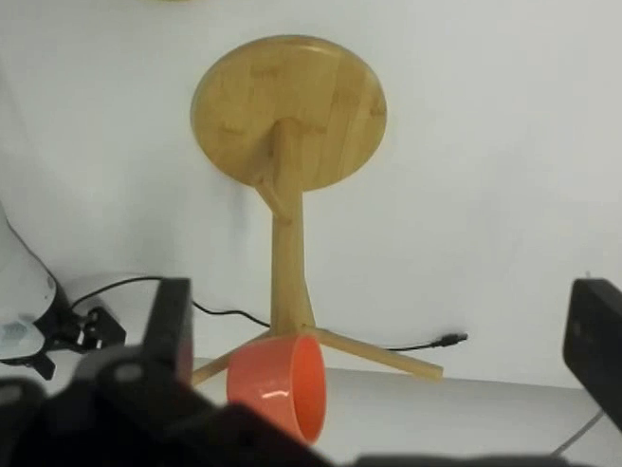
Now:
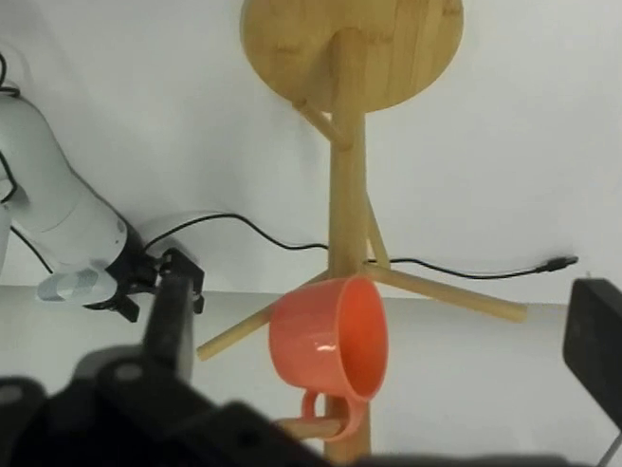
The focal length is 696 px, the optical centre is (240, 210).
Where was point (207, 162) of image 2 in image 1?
[142, 226]
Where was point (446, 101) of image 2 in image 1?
[365, 187]
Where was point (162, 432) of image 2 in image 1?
on the gripper
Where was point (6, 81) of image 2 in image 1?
out of view
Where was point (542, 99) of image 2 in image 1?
[447, 192]
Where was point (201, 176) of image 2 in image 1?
[135, 239]
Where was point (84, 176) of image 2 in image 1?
[19, 231]
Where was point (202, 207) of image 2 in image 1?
[131, 269]
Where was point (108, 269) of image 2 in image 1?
[36, 323]
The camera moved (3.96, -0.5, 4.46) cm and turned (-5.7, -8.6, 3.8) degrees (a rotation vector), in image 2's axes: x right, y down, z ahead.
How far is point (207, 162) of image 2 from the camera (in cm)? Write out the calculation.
Match in image 1: (142, 226)
Lens distortion: small
Corrected for the turn = (142, 226) rotated by (5.7, 8.6, -3.8) degrees = (246, 160)
Parallax in x = 246 - 207 = 39 px
Pixels from centre = 246 - 240 = 6 px
Depth = (focal length * move right - pixels from centre * move ahead) / parallax = (696 * 3.96 - 6 * 4.46) / 39 = (2756.16 - 26.76) / 39 = 2729.4 / 39 = 70.0 cm
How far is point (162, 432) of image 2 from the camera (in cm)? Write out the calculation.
Match in image 1: it moves with the camera, so can't triangulate
Depth: about 9.7 cm
